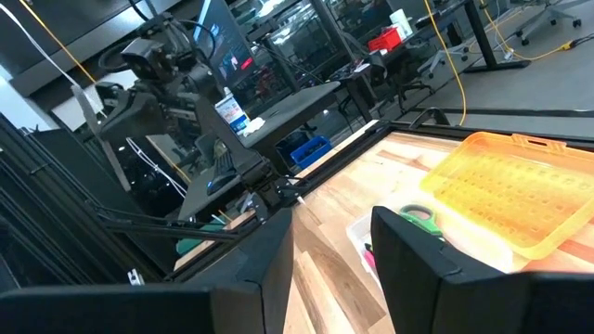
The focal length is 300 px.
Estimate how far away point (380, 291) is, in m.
0.384
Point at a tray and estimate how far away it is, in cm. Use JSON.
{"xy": [512, 180], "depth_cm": 39.6}
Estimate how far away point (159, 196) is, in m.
3.515
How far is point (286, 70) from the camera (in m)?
1.604
